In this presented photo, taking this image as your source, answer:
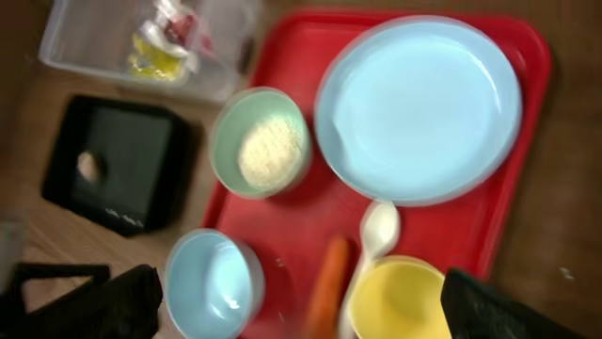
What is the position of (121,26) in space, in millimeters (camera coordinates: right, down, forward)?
(-314, -253, 540)

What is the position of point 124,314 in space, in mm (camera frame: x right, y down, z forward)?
(-44, 37, 77)

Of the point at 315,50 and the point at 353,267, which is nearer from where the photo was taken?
the point at 353,267

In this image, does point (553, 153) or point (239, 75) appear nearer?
point (553, 153)

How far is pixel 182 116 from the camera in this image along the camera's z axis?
455 millimetres

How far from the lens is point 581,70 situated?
26.0 centimetres

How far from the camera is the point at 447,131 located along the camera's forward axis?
29.3cm

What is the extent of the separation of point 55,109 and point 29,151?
108 mm

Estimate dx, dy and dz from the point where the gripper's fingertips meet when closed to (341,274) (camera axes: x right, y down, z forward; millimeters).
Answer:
(44, 69, 204)

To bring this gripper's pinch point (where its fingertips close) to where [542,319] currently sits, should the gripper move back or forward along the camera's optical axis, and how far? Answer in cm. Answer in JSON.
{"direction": "back", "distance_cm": 3.2}

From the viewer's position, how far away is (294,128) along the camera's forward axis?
0.355 m

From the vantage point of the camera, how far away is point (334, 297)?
0.296 meters

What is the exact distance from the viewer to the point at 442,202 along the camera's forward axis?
0.937 ft

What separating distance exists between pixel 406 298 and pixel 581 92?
0.232 m

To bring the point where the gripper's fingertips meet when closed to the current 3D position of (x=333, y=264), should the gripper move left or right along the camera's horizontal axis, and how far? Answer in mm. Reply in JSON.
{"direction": "right", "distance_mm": 35}

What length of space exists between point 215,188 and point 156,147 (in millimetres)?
147

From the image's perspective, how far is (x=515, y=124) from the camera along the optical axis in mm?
254

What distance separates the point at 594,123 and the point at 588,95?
0.025 m

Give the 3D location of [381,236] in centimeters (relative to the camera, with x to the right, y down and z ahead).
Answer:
(8.1, 6.6, 29.5)

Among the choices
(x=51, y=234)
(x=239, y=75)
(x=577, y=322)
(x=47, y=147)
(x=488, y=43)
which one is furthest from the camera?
(x=47, y=147)

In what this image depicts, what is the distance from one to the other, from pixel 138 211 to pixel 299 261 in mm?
272

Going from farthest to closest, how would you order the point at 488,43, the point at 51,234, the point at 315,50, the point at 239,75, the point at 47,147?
the point at 47,147
the point at 51,234
the point at 239,75
the point at 315,50
the point at 488,43

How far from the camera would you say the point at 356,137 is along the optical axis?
32.9 cm

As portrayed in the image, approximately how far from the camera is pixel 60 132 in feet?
1.699

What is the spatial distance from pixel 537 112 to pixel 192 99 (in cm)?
41.0

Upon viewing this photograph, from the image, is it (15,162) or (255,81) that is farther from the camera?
(15,162)

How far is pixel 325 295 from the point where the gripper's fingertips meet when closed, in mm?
222
